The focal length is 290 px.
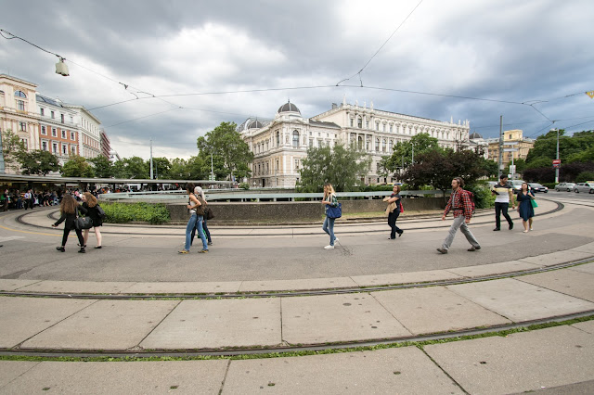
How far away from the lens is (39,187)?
112 feet

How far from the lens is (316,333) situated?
350 centimetres

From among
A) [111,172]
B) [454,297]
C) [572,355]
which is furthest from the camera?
[111,172]

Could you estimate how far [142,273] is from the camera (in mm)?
6195

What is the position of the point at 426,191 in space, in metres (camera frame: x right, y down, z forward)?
(8.76, -0.41, 19.78)

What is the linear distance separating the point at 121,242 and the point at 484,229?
13.0m

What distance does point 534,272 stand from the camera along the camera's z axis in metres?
5.72

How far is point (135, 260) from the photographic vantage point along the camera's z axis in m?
7.24

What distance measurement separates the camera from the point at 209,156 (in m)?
73.0

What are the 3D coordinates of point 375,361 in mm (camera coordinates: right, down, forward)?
(787, 1643, 2932)

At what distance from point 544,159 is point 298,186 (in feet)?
249

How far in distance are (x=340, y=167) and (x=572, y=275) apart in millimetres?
22104

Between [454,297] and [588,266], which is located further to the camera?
[588,266]

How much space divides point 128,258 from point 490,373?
303 inches

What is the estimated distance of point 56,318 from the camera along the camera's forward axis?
13.2 feet

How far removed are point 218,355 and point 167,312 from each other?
1445 mm

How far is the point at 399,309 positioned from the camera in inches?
163

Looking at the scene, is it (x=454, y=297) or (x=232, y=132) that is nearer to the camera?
(x=454, y=297)

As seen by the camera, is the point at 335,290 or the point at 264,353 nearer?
the point at 264,353

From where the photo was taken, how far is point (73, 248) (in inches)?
352

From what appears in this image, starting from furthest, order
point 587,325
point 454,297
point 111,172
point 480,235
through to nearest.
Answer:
point 111,172
point 480,235
point 454,297
point 587,325

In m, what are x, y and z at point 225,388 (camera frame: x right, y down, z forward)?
(-0.62, 1.66, 2.54)

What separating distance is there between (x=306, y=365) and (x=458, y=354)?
5.17 ft
